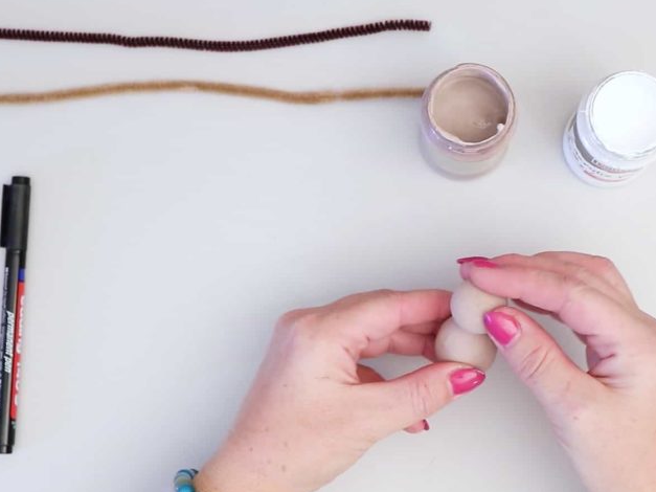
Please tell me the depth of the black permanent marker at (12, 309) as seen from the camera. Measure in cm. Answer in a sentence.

From where the picture was taken, the black permanent marker at (12, 309) is about 53.0 centimetres away.

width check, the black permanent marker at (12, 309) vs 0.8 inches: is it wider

no

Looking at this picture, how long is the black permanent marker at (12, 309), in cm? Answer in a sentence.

The physical length of the black permanent marker at (12, 309) comes to roughly 14.5 centimetres.

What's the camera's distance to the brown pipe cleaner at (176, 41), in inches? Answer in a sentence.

From the viewpoint of this photo, the brown pipe cleaner at (176, 41) is 21.5 inches away.

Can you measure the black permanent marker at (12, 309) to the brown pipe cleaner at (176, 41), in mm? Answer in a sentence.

The distance from the black permanent marker at (12, 309) to the brown pipe cleaner at (176, 41) is 166 millimetres.

